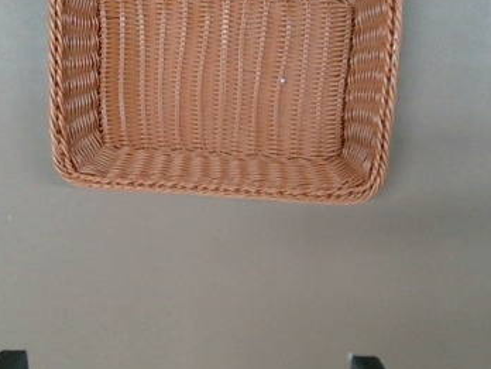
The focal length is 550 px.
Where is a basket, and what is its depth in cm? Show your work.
Location: (217, 69)
Edge pixels: (51, 60), (395, 81)
Size in the image = sqrt((395 - 51)**2 + (81 - 60)**2) = 345 px
Real size ~ 34.3 cm
Distance from the camera = focal length * real size / size in the image = 550 * 34.3 / 345 = 54.7 cm
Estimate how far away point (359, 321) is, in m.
0.65
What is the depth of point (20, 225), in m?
0.64
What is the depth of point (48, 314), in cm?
66.4
